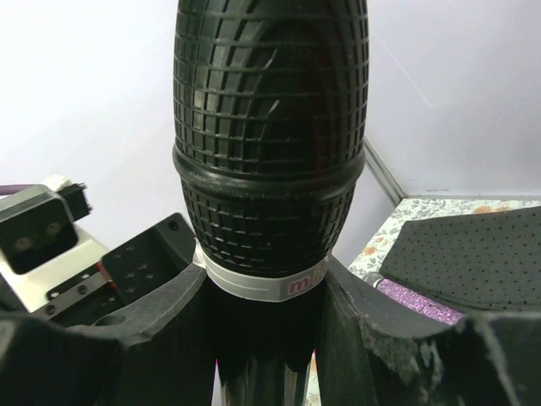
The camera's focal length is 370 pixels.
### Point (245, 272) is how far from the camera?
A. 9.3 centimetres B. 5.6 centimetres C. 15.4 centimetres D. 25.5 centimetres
A. 9.3 centimetres

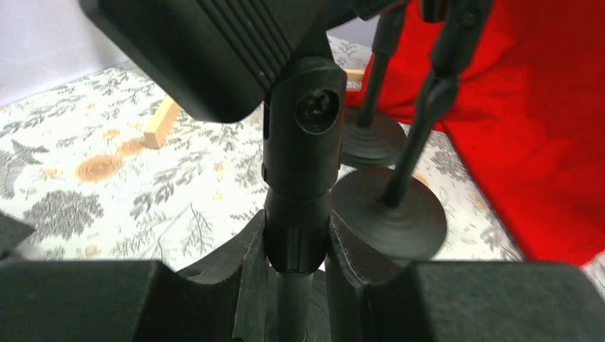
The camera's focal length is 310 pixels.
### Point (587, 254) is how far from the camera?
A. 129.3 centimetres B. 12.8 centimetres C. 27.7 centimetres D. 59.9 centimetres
C. 27.7 centimetres

